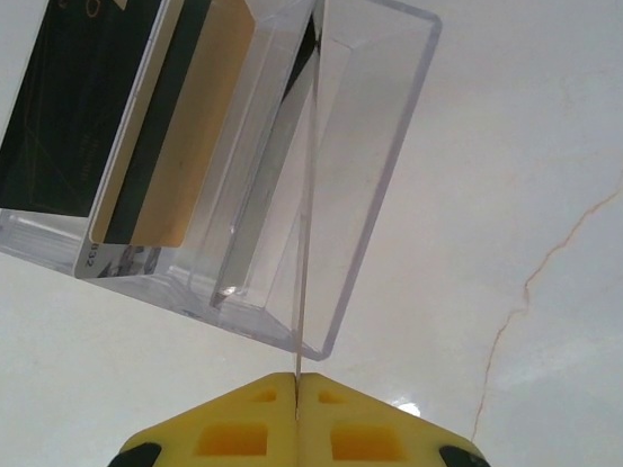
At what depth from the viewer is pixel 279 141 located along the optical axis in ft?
0.57

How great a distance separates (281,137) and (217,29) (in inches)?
2.14

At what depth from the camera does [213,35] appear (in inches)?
4.92

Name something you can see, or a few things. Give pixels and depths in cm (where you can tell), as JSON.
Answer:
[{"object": "gold card", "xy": [187, 136], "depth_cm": 13.3}, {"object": "black card", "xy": [69, 104], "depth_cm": 12.7}, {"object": "thin credit card", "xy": [310, 195], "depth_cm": 18.0}, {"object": "clear tray", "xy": [375, 172]}]

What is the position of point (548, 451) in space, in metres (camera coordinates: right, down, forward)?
(0.113, 0.105, 0.214)

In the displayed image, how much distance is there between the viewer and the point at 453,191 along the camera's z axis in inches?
7.69

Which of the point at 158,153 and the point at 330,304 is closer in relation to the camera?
the point at 158,153

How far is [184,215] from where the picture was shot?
150 millimetres

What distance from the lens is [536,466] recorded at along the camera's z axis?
0.21 meters

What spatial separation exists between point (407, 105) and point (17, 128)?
5.57 inches

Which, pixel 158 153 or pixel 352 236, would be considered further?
pixel 352 236

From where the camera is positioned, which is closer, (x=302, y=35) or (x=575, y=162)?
(x=302, y=35)

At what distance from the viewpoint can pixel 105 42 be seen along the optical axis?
132 millimetres

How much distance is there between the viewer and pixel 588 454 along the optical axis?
8.60 inches

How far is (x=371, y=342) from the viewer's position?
192mm

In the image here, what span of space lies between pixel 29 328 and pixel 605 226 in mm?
254

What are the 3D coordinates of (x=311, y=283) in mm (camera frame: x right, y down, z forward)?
(0, 21, 183)

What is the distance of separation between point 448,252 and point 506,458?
0.10m
